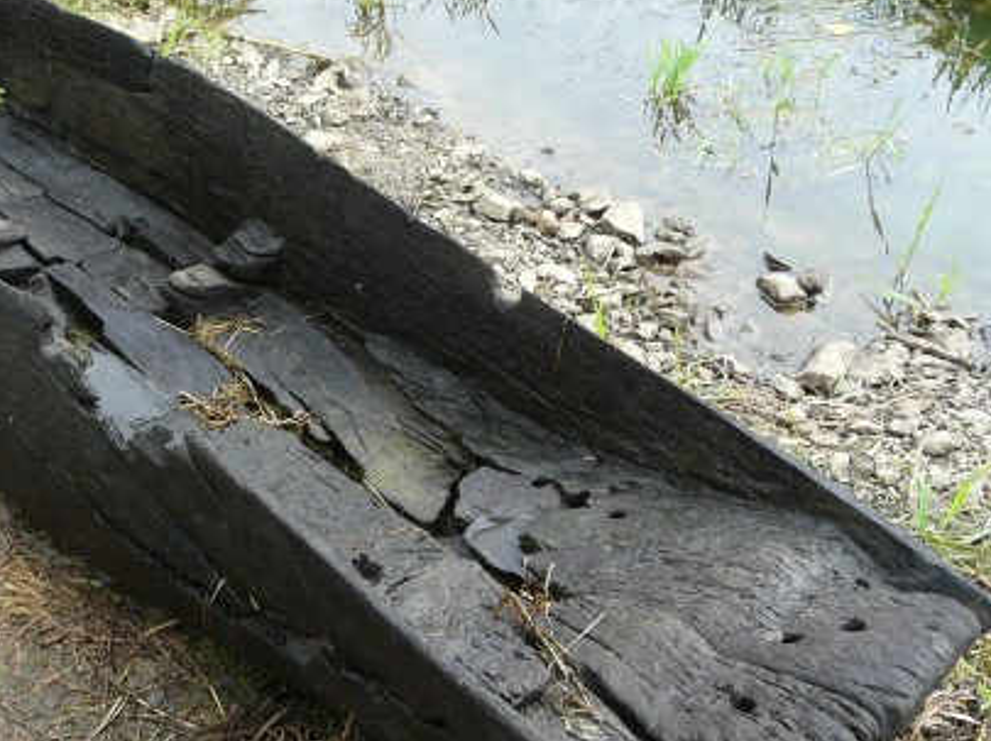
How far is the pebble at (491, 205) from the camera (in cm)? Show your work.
Opposite edges: (472, 200), (515, 219)
Physical size: about 16.6 cm
Apparent size = sqrt((515 - 472)^2 + (219 - 200)^2) = 47 px
Focal length: about 1200 px
Depth = focal length * physical size / apparent size = 1200 * 16.6 / 47 = 423.8 cm
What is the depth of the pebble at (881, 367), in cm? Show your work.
Opposite edges: (849, 375), (906, 365)
Physical size: about 16.8 cm
Apparent size = sqrt((906 - 849)^2 + (375 - 365)^2) = 58 px
Depth = focal length * physical size / apparent size = 1200 * 16.8 / 58 = 347.6 cm
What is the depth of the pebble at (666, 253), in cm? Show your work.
Opposite edges: (635, 254), (689, 254)
Physical size: about 18.2 cm
Apparent size = 689 - 635 = 54 px
Depth = focal length * physical size / apparent size = 1200 * 18.2 / 54 = 404.4 cm
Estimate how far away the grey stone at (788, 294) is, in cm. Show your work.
Opposite edges: (759, 294), (812, 294)
Physical size: about 17.2 cm
Apparent size = 812 - 759 = 53 px
Depth = focal length * physical size / apparent size = 1200 * 17.2 / 53 = 389.4 cm
